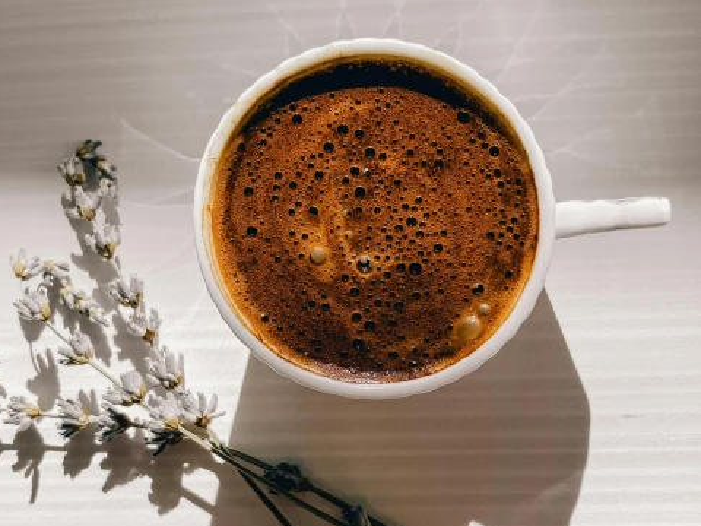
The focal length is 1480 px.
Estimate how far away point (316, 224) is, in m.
0.341
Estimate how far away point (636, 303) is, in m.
0.374
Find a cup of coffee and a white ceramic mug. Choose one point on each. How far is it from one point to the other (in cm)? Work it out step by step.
Cup of coffee: at (383, 219), depth ≈ 33.9 cm
White ceramic mug: at (545, 197), depth ≈ 33.3 cm
Difference in the image plane ≈ 3.6 cm
Depth difference = 33.9 - 33.3 = 0.6 cm
Distance = √(difference in the image plane² + depth difference²) = √(3.6² + 0.6²) = 3.6 cm
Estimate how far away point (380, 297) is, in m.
0.340
